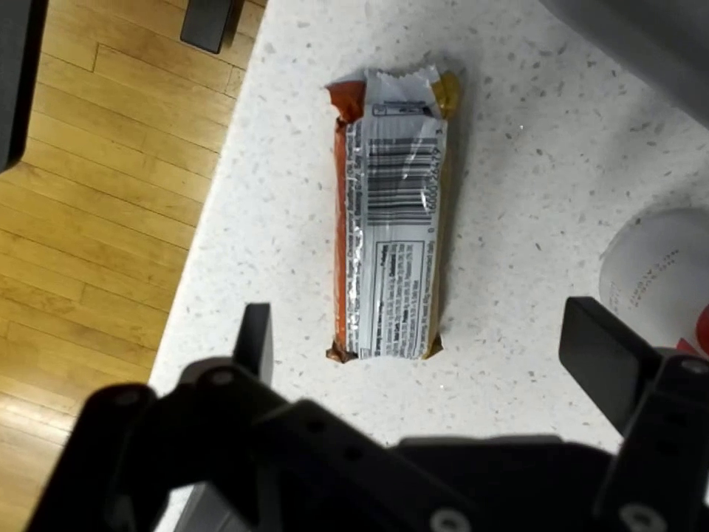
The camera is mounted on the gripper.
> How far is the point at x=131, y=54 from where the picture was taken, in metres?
1.001 m.
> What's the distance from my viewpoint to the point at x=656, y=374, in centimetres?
12.4 cm.
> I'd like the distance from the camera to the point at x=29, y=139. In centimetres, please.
107.0 cm.
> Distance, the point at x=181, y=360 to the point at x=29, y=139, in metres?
1.051 m.
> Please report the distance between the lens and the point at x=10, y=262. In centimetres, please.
119.5 cm.
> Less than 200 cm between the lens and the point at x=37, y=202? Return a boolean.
True
